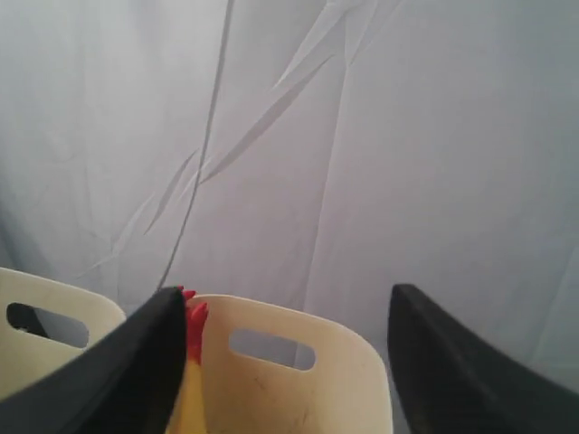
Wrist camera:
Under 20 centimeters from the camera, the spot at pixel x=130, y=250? no
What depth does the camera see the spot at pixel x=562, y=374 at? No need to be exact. 47 centimeters
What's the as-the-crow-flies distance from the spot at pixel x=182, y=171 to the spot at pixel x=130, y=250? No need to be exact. 13 centimeters
